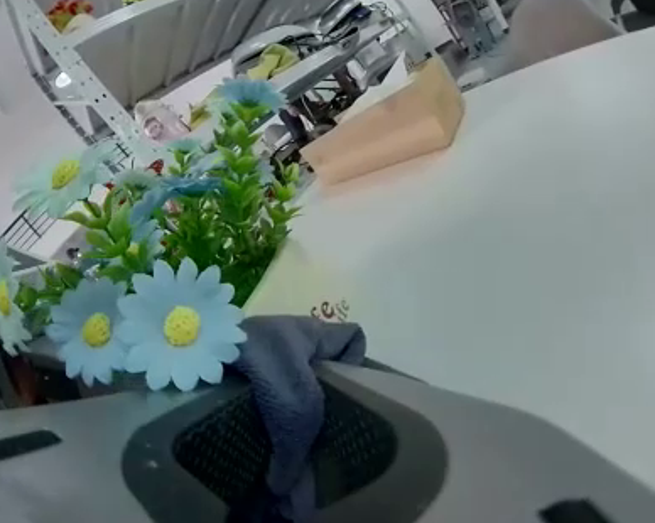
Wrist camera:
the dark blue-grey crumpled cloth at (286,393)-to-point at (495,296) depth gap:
4.4 cm
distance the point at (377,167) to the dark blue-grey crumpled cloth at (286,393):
32.7 cm
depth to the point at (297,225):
40.2 cm
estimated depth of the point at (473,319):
13.0 cm
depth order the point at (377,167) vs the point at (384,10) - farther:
the point at (384,10)
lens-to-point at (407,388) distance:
8.3 cm
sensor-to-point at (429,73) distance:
24.5 cm
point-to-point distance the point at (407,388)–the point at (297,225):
34.2 cm
